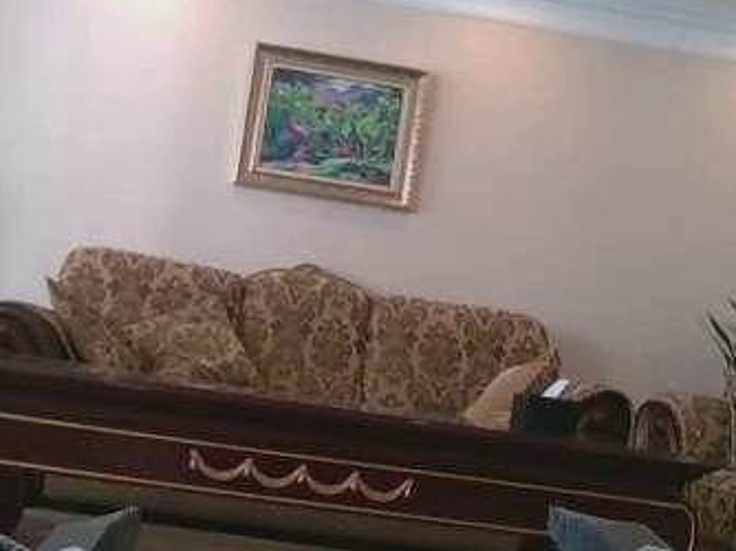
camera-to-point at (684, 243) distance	4.1 m
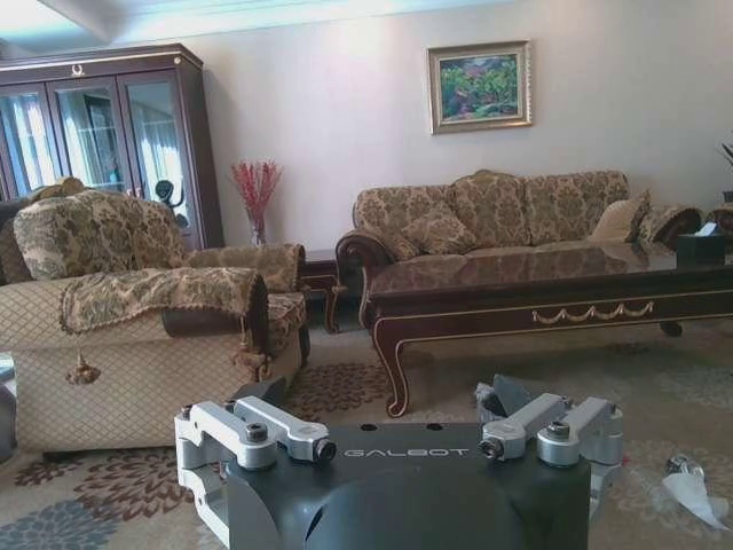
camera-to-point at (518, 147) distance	3.6 m
